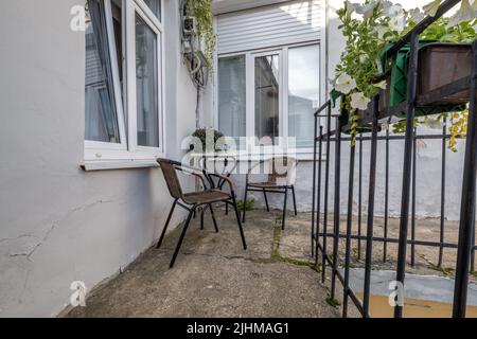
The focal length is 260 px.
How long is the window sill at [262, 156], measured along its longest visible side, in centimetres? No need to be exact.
The longest side of the window sill at [262, 156] is approximately 171 cm.

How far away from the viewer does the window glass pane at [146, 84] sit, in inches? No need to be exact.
From where the picture was taken, the window glass pane at [146, 84] is about 88 in away.

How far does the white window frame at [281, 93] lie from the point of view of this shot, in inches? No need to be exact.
The z-distance from the camera to the white window frame at [281, 93] is 128 in.

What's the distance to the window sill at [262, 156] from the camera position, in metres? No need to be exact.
Measured from the camera, the window sill at [262, 156] is 3.27 m away.

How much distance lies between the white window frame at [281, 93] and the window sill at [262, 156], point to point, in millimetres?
Measured point to point, the white window frame at [281, 93] and the window sill at [262, 156] are 822 mm apart.

